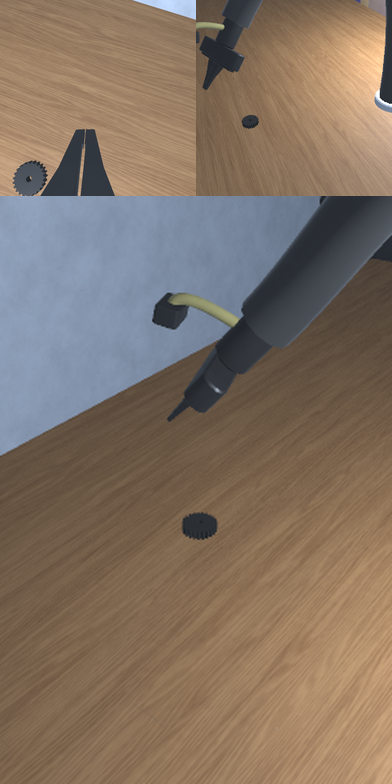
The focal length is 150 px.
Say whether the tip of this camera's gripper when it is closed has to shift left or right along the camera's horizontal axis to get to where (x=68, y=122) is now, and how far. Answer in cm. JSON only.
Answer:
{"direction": "left", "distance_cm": 3.5}

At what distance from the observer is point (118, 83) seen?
0.238 metres

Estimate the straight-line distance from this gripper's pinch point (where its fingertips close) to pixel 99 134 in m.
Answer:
0.104

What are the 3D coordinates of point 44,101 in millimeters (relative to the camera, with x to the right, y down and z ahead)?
(-86, 5, 231)

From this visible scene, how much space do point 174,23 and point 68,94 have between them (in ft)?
0.754

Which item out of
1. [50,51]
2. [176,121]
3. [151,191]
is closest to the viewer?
[151,191]

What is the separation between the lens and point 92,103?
230mm

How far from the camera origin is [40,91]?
23.5 centimetres

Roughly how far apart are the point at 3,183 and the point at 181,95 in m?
0.294

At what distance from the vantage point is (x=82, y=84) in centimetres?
23.7

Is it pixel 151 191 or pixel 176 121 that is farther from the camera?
pixel 176 121

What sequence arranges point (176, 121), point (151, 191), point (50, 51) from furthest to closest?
point (50, 51), point (176, 121), point (151, 191)

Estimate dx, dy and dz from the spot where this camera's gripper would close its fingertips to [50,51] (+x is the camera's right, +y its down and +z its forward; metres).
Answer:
(-0.072, -0.108, 0.132)

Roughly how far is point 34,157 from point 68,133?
58mm

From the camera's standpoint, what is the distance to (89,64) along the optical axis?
0.807 feet

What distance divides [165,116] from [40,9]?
0.955ft

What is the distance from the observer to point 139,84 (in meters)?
0.238

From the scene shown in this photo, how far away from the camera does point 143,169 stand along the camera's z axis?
0.208 meters

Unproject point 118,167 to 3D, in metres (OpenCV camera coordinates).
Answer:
(0.030, 0.099, 0.209)

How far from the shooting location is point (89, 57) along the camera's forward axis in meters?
0.249

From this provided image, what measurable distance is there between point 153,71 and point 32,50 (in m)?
0.210

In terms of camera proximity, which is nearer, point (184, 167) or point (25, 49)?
point (184, 167)

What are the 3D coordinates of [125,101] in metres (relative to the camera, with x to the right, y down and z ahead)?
(0.043, 0.006, 0.231)

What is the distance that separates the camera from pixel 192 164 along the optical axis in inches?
8.24

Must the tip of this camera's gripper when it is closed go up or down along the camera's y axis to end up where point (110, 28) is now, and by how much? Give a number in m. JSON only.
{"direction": "up", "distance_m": 0.153}

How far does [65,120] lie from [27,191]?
0.103 meters

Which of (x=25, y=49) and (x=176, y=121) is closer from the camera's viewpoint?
(x=176, y=121)
